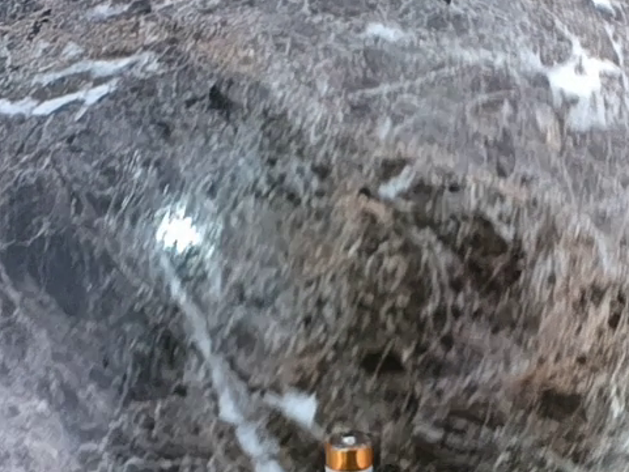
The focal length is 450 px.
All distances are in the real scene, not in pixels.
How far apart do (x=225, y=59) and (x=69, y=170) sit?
0.049m

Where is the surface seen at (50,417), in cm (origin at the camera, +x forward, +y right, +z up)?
(9.7, -7.0, -4.6)

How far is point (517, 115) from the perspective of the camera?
0.336 ft

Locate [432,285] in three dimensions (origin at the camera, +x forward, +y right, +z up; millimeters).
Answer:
(98, 26, -11)

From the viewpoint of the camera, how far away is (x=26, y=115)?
0.107 metres

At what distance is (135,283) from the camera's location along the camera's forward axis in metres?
0.101

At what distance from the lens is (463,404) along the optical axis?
94mm

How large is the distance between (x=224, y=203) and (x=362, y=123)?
0.037 metres

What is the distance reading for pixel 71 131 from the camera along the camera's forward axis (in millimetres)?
106

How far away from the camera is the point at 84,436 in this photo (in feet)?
0.316

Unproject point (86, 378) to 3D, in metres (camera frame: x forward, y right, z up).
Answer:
(0.098, -0.057, -0.035)

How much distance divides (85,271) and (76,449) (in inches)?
1.83

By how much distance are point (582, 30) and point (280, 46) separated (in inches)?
3.42

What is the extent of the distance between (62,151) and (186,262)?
0.157ft

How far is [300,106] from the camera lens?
10.4cm

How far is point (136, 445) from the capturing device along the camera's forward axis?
0.314 ft

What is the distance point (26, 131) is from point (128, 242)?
4.9 centimetres

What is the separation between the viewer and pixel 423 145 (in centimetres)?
10.2
